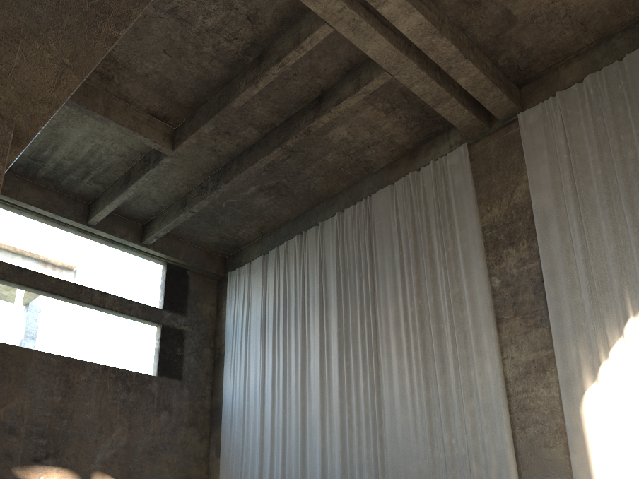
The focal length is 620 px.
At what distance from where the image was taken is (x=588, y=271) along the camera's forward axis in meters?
9.48

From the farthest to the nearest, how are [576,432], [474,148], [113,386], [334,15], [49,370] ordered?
1. [113,386]
2. [49,370]
3. [474,148]
4. [334,15]
5. [576,432]

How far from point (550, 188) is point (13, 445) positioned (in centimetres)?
1128

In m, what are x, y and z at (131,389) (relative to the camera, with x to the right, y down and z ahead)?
(-4.43, 3.53, 14.43)

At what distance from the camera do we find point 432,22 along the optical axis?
10.1 m

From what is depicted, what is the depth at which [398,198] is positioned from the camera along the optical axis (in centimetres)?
1314

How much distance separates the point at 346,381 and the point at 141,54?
7.07 m

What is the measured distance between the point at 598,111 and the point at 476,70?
2097 millimetres

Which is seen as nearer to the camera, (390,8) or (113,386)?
(390,8)

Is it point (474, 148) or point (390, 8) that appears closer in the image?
point (390, 8)

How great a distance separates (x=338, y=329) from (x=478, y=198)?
3.93 m

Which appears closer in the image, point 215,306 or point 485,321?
point 485,321

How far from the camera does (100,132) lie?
13.0 m

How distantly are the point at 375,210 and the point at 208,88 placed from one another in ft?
13.7

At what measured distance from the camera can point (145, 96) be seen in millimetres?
12142

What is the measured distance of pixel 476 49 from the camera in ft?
36.5

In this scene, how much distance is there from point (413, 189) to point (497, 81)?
104 inches

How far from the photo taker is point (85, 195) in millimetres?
14935

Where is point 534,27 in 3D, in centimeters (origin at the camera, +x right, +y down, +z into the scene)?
(357, -349, 1080)

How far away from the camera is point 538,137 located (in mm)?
11086

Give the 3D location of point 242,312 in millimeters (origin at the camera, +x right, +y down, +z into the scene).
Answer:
(-1987, 1880, 15891)

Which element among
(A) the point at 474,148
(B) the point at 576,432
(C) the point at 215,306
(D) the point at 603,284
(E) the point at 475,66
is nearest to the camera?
(B) the point at 576,432

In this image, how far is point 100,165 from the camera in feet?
45.8
